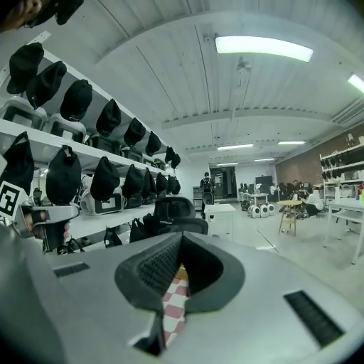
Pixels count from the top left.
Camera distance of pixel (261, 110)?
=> ~179.8 cm
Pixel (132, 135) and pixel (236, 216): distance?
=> ~418.6 cm
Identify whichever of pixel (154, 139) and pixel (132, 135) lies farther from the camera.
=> Pixel (154, 139)
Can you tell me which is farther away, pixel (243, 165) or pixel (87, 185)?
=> Pixel (243, 165)
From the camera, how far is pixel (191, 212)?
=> ~70.7 cm
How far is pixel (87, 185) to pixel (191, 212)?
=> ~82.8 cm
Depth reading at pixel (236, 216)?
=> ~369.4 cm
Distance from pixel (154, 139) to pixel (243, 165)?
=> ~446.5 cm
